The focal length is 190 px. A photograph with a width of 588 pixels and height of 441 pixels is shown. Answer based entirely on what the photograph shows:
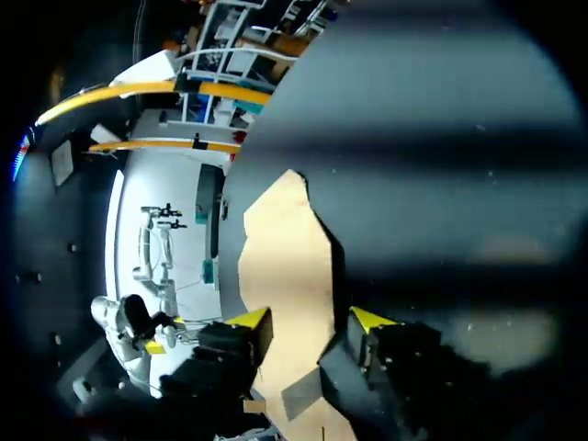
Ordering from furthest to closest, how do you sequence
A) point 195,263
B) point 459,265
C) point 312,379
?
1. point 195,263
2. point 312,379
3. point 459,265

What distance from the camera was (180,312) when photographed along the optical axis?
2382 millimetres

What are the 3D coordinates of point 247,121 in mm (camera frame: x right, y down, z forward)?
(-1010, -1934, 2733)

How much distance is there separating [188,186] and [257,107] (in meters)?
1.726

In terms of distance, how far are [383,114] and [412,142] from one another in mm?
32

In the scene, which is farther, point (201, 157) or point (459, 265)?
point (201, 157)

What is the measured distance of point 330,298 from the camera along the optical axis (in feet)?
0.431

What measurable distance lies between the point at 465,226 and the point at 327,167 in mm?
111

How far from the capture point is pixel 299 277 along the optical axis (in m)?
0.171

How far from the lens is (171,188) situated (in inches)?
100.69

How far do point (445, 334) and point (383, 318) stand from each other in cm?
3.4

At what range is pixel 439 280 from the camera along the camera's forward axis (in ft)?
0.230

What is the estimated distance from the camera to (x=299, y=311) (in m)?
0.168

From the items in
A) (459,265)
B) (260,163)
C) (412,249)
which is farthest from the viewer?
(260,163)

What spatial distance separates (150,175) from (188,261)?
169.0cm

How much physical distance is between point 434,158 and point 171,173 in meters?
3.601

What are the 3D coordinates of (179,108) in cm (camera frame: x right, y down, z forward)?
(-230.0, -229.0, 231.7)

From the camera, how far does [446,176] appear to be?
68 millimetres

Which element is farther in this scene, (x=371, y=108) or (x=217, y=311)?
(x=217, y=311)

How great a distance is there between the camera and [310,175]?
16.6 centimetres

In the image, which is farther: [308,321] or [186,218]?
[186,218]

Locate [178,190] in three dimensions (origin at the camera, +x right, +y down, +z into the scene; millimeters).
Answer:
(-2140, -755, 2622)

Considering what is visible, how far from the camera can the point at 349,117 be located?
12.4cm
